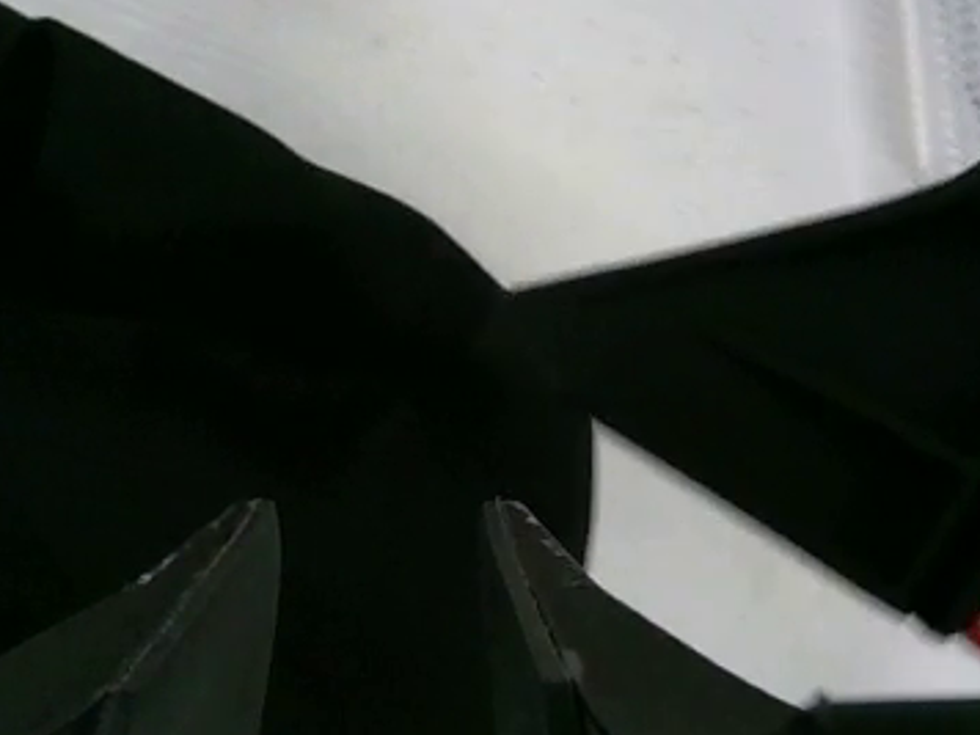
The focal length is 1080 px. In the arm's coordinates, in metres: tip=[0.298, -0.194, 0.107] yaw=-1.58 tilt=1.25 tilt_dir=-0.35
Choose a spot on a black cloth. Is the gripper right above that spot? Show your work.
Black cloth: at (56, 315)
Spot straight below the gripper: (92, 559)
Error right in the image ≈ -0.013 m
Error up in the image ≈ 0.045 m
Image right, in the arm's axes = (cos(yaw), sin(yaw)) = (cos(-1.58), sin(-1.58)) = (-0.009, -1.000)
Image up, in the arm's axes = (-sin(yaw), cos(yaw)) = (1.000, -0.009)
Move = error right × image right + error up × image up = -0.013 × (-0.009, -1.000) + 0.045 × (1.000, -0.009) = (0.045, 0.013) m
Goal = tip + move = (0.298, -0.194) + (0.045, 0.013) = (0.343, -0.181) m
Distance to move = √(0.045² + 0.013²) = 0.047 m
Lined up (within 0.02 m)? 0.047 ≥ 0.02, so no
